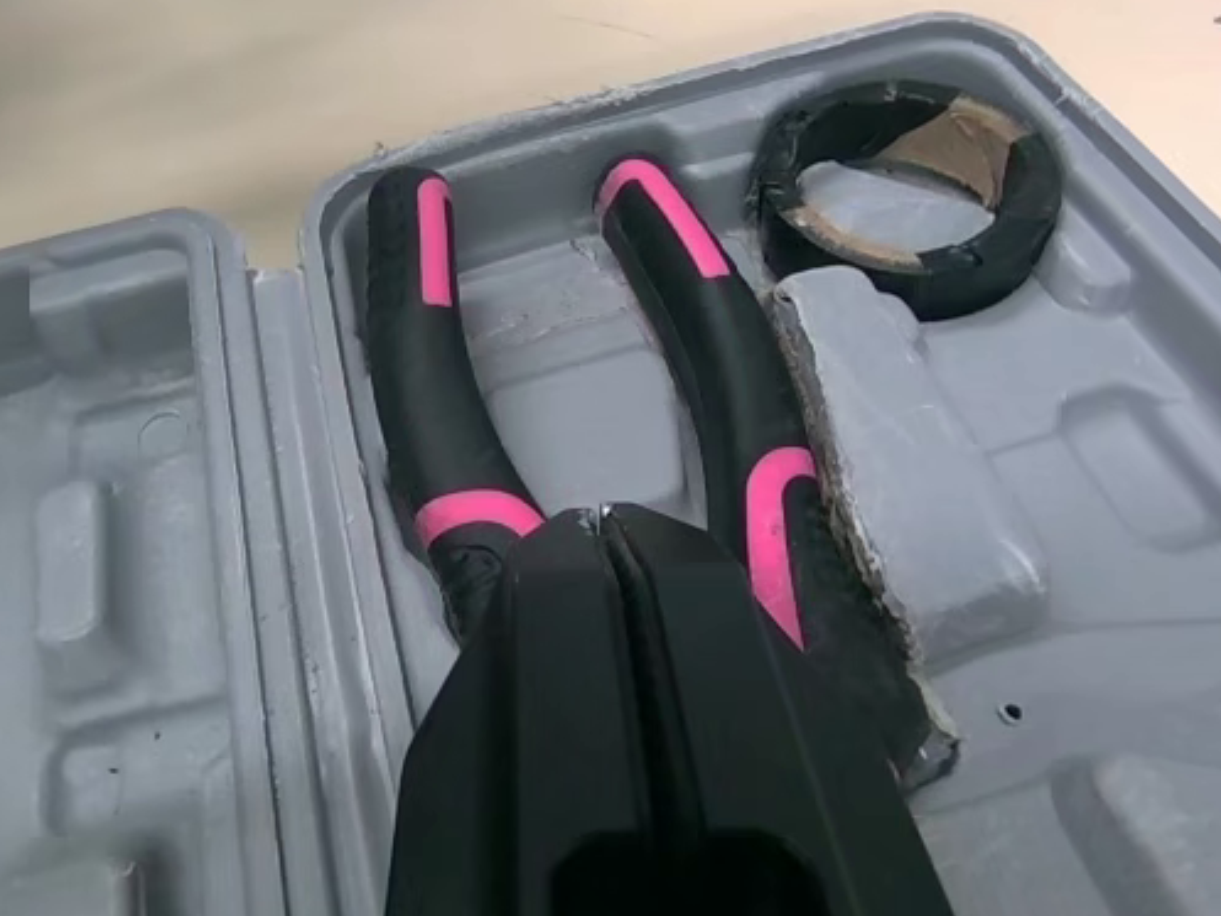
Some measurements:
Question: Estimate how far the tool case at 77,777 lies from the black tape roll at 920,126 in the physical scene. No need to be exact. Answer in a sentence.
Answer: The vector from the black tape roll at 920,126 to the tool case at 77,777 has a length of 15 cm.

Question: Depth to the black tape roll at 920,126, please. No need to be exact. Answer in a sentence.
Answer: The distance between the lens and the black tape roll at 920,126 is 15 cm.

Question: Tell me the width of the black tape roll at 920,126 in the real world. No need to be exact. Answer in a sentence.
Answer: From the image, the width of the black tape roll at 920,126 is estimated at 4 cm.

